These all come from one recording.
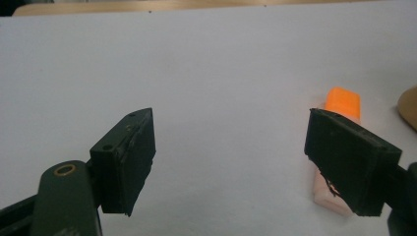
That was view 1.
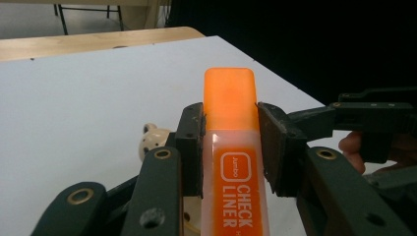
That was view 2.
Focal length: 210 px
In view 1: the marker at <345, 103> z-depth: 0.183 metres
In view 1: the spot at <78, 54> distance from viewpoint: 0.229 metres
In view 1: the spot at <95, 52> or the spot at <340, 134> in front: the spot at <340, 134>
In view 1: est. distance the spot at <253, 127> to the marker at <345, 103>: 0.084 metres
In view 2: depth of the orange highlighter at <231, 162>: 0.082 metres
